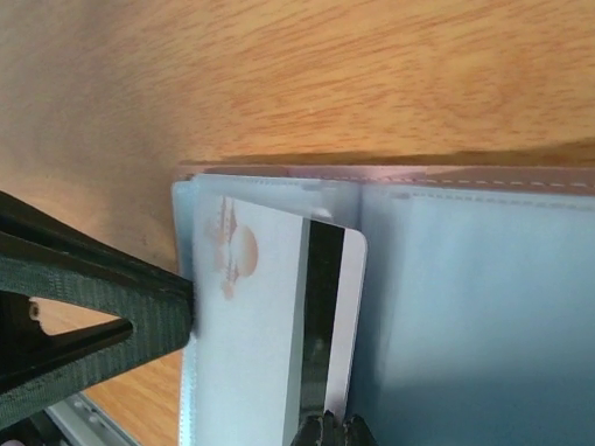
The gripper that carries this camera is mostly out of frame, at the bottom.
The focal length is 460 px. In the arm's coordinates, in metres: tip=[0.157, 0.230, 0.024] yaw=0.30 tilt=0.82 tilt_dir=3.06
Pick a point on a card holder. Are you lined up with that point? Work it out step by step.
Card holder: at (529, 373)
Spot straight below the gripper: (334, 438)
Gap right in the image ≈ 0.035 m
Gap up in the image ≈ 0.022 m
Image right, in the arm's axes = (cos(yaw), sin(yaw)) = (cos(0.30), sin(0.30)) = (0.955, 0.296)
Image up, in the arm's axes = (-sin(yaw), cos(yaw)) = (-0.296, 0.955)
Move = gap right * image right + gap up * image up = 0.035 * (0.955, 0.296) + 0.022 * (-0.296, 0.955) = (0.027, 0.031) m
Target = tip + move = (0.157, 0.230) + (0.027, 0.031) = (0.184, 0.261) m
Length of the move = sqrt(0.027^2 + 0.031^2) = 0.041 m
Lined up (within 0.02 m)? 0.041 >= 0.02, so no
